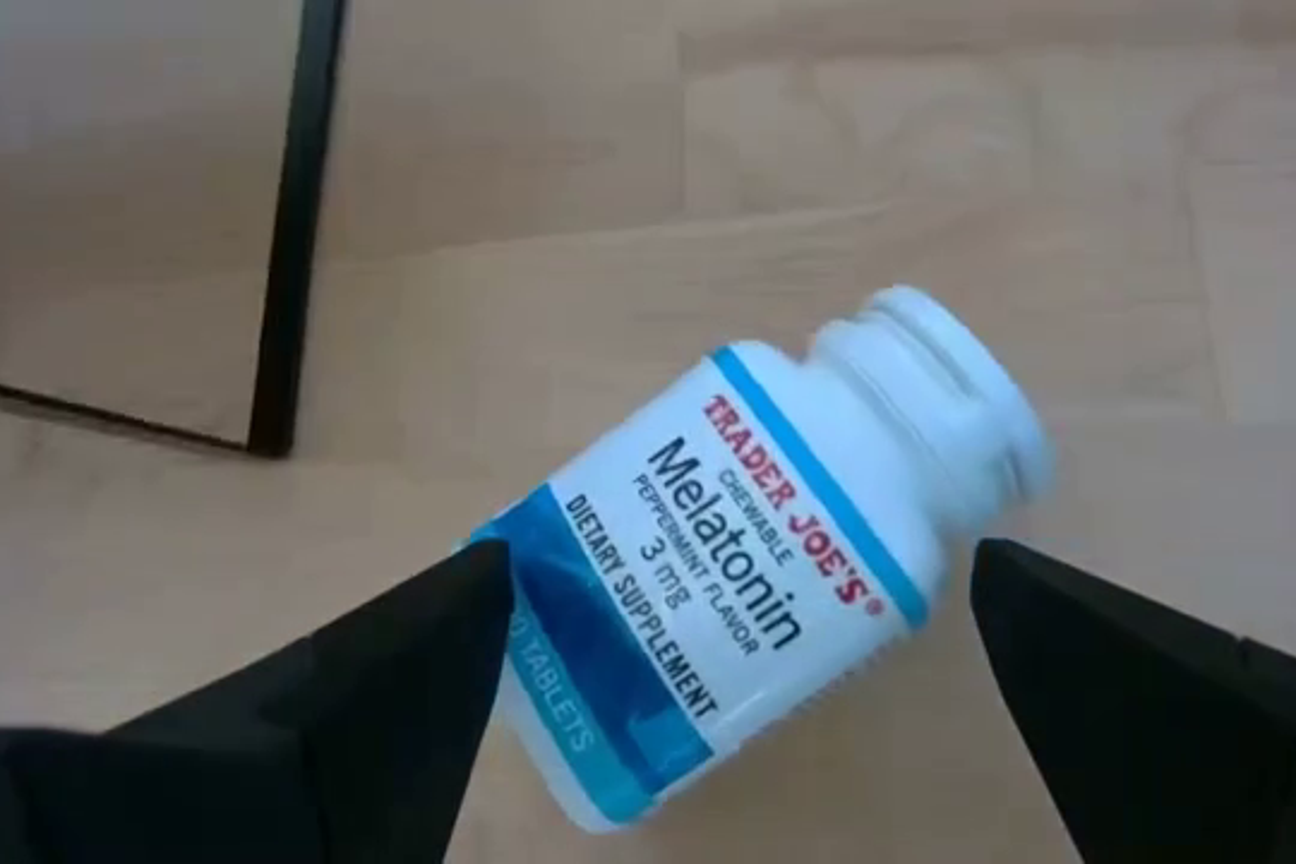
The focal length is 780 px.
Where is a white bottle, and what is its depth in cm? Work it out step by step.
Location: (728, 541)
Edge pixels: (656, 401), (841, 672)
Span in the image = √((841 − 656)² + (672 − 401)²) = 328 px
Real span ≈ 4.2 cm
Distance from the camera = focal length × real span / span in the image = 780 × 4.2 / 328 = 10.0 cm
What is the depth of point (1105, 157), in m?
0.143
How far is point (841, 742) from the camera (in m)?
0.131
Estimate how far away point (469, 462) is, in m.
0.154
